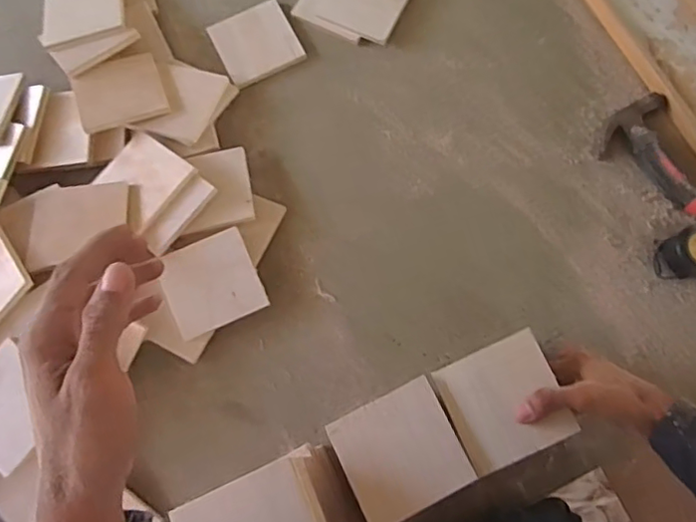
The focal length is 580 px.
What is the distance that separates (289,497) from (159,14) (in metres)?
0.650

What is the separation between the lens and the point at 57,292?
35.5 cm

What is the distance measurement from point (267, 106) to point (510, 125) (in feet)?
1.017

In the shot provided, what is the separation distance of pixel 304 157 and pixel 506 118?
260 mm

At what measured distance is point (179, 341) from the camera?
2.227 ft

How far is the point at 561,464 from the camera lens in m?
0.599

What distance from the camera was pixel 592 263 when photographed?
65.6 centimetres

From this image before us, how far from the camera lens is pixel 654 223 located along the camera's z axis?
659 mm

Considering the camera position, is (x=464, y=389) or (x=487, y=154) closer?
(x=464, y=389)

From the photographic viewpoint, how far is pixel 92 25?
769 mm

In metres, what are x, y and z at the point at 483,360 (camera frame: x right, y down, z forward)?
(0.127, 0.093, 0.533)

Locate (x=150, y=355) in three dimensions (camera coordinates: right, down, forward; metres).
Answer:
(-0.218, 0.106, 0.679)

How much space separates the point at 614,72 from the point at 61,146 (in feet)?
2.276

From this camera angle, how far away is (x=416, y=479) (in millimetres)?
498

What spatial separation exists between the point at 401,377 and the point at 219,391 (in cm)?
20.5

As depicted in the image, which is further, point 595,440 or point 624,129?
point 624,129

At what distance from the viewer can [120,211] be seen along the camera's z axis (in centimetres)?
68.0

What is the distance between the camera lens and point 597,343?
633 mm

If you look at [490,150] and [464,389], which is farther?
[490,150]

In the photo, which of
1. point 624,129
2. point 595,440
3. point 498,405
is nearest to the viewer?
point 498,405

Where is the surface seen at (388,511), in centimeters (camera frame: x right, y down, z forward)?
(3.5, 21.2, 49.0)

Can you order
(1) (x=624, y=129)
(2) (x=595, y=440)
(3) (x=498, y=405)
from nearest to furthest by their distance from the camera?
(3) (x=498, y=405), (2) (x=595, y=440), (1) (x=624, y=129)

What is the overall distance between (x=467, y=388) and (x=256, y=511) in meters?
0.208
